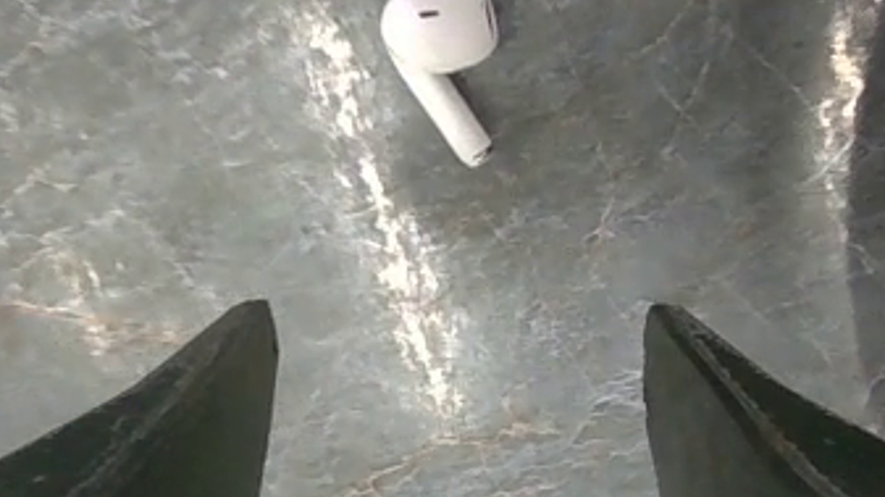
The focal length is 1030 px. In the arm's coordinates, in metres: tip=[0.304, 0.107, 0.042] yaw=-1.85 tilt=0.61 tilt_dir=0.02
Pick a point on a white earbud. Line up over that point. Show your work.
White earbud: at (439, 17)
Where the gripper would land: (500, 247)
Offset right in the image ≈ -0.008 m
Offset up in the image ≈ 0.041 m
Image right, in the arm's axes = (cos(yaw), sin(yaw)) = (cos(-1.85), sin(-1.85)) = (-0.276, -0.961)
Image up, in the arm's axes = (-sin(yaw), cos(yaw)) = (0.961, -0.276)
Move = offset right * image right + offset up * image up = -0.008 * (-0.276, -0.961) + 0.041 * (0.961, -0.276) = (0.042, -0.004) m
New position = tip + move = (0.304, 0.107) + (0.042, -0.004) = (0.346, 0.103) m
Distance to move = sqrt(0.042^2 + (-0.004)^2) = 0.042 m
Already lined up (within 0.02 m)? 0.042 >= 0.02, so no
